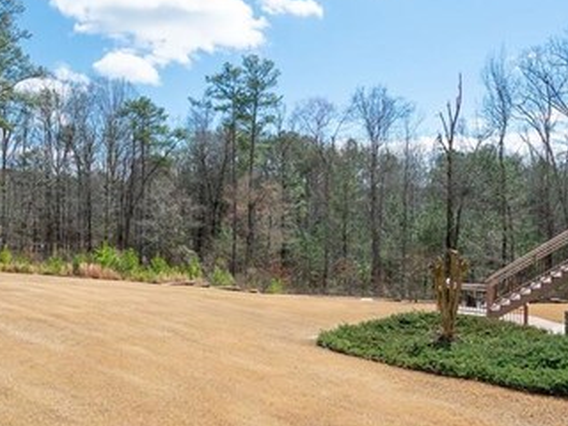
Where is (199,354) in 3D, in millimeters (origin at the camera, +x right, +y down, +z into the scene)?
(-1284, 2126, 7792)

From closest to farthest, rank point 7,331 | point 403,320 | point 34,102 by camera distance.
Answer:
point 7,331 → point 403,320 → point 34,102

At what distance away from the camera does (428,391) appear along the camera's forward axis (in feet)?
22.8

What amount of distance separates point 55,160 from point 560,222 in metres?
31.4

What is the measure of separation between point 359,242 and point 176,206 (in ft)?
38.9

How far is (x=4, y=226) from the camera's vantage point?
33.8m

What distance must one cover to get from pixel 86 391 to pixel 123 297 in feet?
22.9

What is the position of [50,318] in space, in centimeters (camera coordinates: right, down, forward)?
(-424, 192, 916)

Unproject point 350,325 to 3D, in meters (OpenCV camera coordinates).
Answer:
(1.29, 2.23, 10.46)

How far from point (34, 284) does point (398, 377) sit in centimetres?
1030

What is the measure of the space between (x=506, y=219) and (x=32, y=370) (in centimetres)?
2630

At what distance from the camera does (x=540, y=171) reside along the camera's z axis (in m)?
31.9

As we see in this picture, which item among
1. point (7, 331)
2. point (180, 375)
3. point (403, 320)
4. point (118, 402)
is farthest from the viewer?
point (403, 320)

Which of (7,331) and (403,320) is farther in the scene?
(403,320)

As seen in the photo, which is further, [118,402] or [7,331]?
[7,331]

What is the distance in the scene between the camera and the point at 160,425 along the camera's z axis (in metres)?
5.05

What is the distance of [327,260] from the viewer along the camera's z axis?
106 feet

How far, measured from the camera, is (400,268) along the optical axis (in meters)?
32.5

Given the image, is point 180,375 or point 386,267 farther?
point 386,267

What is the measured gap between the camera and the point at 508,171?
96.1ft

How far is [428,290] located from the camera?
1109 inches

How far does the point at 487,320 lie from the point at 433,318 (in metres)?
1.01

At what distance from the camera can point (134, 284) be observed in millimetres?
16308
